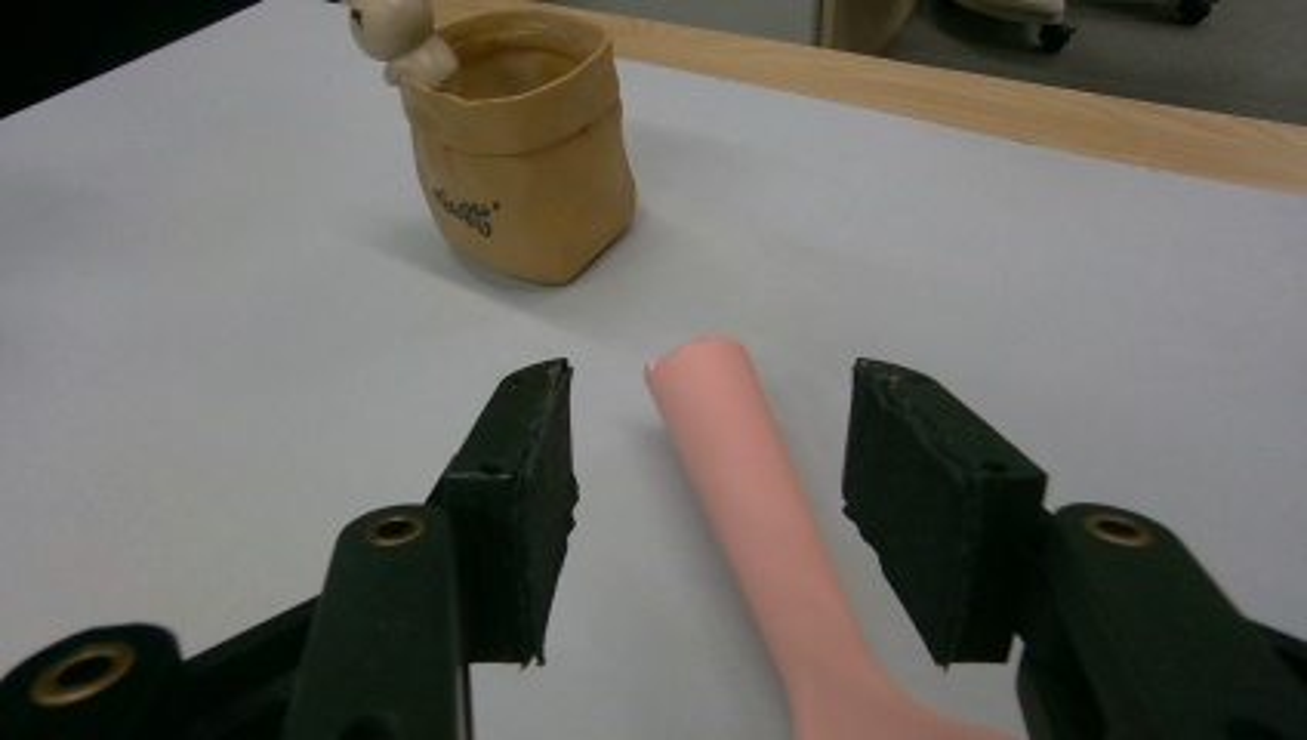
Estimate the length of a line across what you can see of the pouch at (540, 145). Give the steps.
True size ≈ 7.2 cm
Endpoints: (418, 164), (619, 134)
Size in pixels = sqrt((619 - 418)^2 + (164 - 134)^2) = 203 px
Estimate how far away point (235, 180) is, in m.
0.34
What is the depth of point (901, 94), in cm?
36.3
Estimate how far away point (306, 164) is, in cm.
34.3
